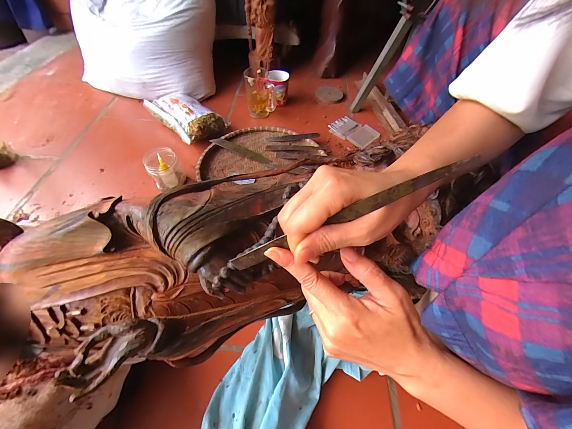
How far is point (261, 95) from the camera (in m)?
0.751
